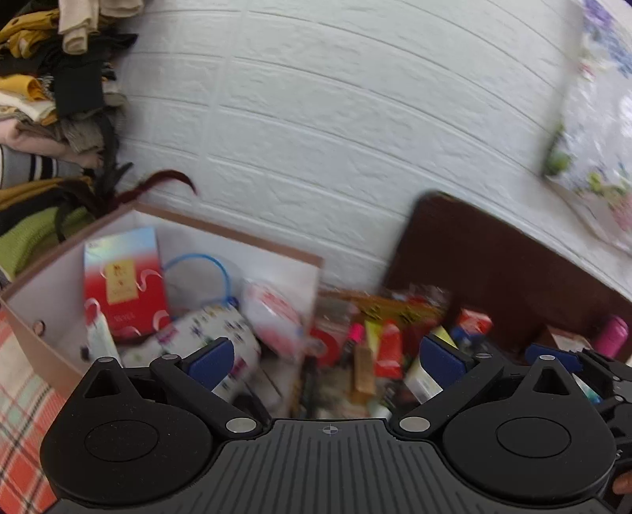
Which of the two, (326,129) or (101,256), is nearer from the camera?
(101,256)

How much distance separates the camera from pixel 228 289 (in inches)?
13.82

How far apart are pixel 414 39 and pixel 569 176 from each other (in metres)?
0.30

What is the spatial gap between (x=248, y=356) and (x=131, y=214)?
0.29 m

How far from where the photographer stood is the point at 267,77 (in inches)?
13.25

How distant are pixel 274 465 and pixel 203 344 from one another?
221 millimetres

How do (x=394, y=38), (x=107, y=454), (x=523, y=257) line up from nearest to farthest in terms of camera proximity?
(x=107, y=454), (x=394, y=38), (x=523, y=257)

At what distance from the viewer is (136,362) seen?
0.20m

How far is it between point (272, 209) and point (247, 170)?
0.07 m

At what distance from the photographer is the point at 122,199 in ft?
1.13

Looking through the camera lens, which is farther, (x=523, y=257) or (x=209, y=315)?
(x=523, y=257)

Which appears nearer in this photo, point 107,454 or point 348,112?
point 107,454

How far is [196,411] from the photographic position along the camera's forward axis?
6.6cm

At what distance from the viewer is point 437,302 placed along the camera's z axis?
447mm

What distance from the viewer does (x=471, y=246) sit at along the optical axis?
0.41 m

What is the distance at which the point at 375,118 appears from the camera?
1.171 ft

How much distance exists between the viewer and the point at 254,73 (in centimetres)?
33.4

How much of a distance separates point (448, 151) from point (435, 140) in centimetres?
2.5

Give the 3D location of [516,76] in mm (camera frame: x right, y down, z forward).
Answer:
(275, -280, 296)

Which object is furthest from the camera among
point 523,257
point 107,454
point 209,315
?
point 523,257

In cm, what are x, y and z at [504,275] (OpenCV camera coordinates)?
(29.2, 1.3, 42.6)

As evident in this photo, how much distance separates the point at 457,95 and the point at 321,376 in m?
0.41

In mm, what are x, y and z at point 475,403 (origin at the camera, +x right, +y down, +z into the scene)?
(43, 39, 71)
